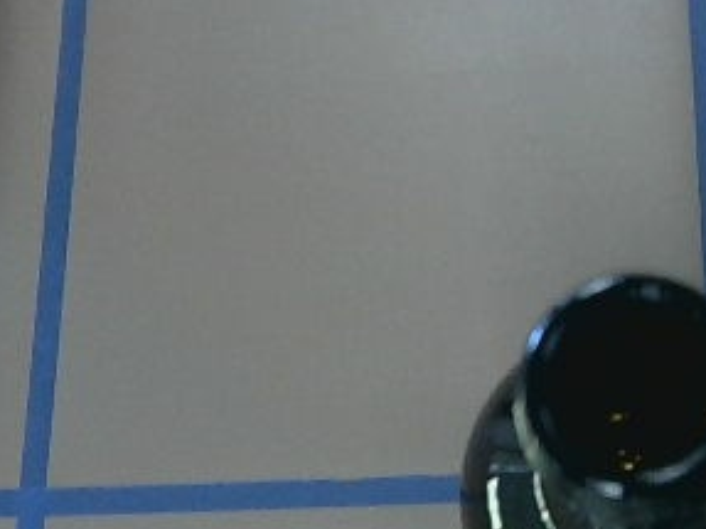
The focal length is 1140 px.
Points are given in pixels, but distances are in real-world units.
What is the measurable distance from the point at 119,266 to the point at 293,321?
0.07 meters

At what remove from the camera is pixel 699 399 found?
12.3cm

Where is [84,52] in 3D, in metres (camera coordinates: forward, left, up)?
(0.464, 0.102, 0.081)

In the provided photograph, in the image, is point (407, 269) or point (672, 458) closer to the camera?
point (672, 458)

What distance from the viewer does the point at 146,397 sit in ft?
1.36

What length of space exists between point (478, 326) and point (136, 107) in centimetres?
15.9

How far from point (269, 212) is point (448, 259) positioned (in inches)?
2.74

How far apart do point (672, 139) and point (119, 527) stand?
0.24m

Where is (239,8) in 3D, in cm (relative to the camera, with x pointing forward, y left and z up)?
(45.4, 4.2, 9.8)

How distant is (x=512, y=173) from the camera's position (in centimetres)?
40.7

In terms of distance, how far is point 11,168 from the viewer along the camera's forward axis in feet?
1.49

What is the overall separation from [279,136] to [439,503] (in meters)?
0.15

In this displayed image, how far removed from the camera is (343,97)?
432 mm

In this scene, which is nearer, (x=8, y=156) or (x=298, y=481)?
(x=298, y=481)

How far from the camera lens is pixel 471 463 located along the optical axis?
0.731 ft

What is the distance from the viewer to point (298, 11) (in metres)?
0.45

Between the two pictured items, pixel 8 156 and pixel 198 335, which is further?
pixel 8 156

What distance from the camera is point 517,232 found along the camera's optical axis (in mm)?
400

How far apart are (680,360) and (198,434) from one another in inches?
11.75

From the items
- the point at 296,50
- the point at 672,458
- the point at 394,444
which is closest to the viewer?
the point at 672,458

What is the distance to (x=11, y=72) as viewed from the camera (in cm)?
46.9

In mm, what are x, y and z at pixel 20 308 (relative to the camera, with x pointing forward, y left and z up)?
(436, 121, -17)

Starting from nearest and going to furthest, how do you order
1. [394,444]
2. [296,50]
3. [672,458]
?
1. [672,458]
2. [394,444]
3. [296,50]
